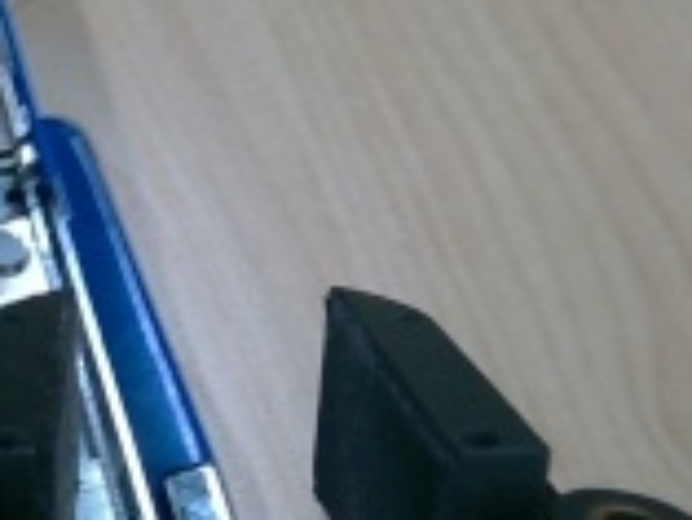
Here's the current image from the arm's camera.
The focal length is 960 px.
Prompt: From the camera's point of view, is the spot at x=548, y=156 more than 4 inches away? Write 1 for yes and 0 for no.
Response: 1

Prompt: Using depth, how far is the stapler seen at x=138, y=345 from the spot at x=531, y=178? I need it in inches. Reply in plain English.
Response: The distance of the stapler seen at x=138, y=345 from the spot at x=531, y=178 is about 4 inches.

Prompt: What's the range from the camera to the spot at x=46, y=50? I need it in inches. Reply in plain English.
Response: By my estimate, the spot at x=46, y=50 is 9 inches from the camera.

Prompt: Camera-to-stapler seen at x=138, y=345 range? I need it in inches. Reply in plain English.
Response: The stapler seen at x=138, y=345 appears at a camera distance of 7 inches.

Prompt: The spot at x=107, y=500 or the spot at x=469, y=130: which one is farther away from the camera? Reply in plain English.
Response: As for the spot at x=107, y=500 and the spot at x=469, y=130, the farther away is the spot at x=469, y=130.

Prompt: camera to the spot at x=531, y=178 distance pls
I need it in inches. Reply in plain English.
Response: The camera sees the spot at x=531, y=178 at a depth of 9 inches.

